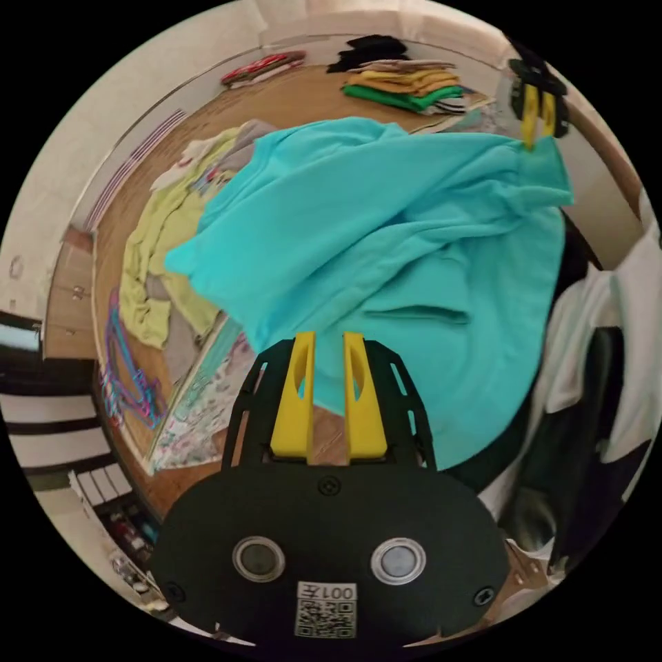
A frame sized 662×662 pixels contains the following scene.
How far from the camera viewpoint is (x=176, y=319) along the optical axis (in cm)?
40.1

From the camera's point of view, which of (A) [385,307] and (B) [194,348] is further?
(B) [194,348]

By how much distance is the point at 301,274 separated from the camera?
0.936 ft

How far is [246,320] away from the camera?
302mm

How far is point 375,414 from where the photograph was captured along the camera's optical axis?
0.240 ft

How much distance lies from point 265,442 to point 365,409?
0.041m

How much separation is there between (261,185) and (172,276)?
0.338 meters

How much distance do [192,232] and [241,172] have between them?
20.8cm

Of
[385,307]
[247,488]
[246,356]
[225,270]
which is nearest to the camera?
[247,488]

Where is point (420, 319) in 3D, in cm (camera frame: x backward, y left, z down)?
(-20.6, -9.8, -1.8)

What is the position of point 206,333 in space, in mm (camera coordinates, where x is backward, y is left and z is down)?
(-367, 277, -5)

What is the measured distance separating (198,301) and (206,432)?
1.753 feet

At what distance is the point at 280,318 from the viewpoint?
296 millimetres

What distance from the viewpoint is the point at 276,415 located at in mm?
72

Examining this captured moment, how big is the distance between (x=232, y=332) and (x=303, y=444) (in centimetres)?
39.7

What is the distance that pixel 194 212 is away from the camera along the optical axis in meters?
0.421

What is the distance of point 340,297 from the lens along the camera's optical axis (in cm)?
25.3

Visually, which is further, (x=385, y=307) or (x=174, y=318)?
(x=174, y=318)

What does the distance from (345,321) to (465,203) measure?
26.0cm

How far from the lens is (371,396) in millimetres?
80

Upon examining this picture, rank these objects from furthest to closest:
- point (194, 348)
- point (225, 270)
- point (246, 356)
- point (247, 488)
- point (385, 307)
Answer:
point (246, 356) > point (194, 348) > point (225, 270) > point (385, 307) > point (247, 488)

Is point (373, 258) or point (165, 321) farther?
point (165, 321)

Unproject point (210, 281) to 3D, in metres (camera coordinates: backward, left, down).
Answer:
(-0.306, 0.227, -0.100)
